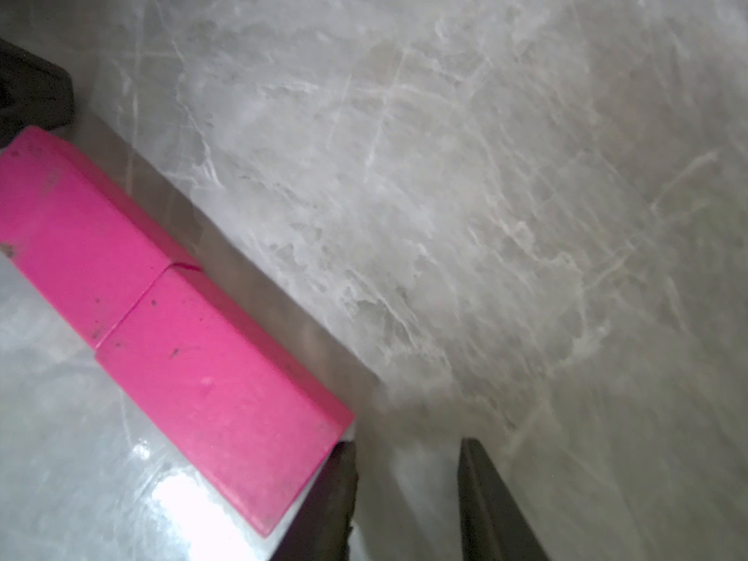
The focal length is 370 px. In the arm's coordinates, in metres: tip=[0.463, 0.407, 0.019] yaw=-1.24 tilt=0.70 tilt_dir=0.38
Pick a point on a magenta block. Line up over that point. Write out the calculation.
Magenta block: pixel (79, 238)
Where the gripper would land: (407, 456)
Gap right in the image: about -0.086 m
Gap up in the image: about 0.053 m
Image right, in the arm's axes = (cos(yaw), sin(yaw)) = (cos(-1.24), sin(-1.24)) = (0.325, -0.946)
Image up, in the arm's axes = (-sin(yaw), cos(yaw)) = (0.946, 0.325)
Move = gap right * image right + gap up * image up = -0.086 * (0.325, -0.946) + 0.053 * (0.946, 0.325) = (0.022, 0.099) m
Goal = tip + move = (0.463, 0.407) + (0.022, 0.099) = (0.485, 0.506) m
Length of the move = sqrt(0.022^2 + 0.099^2) = 0.101 m
Lined up to begin with (within 0.02 m)? 0.101 >= 0.02, so no
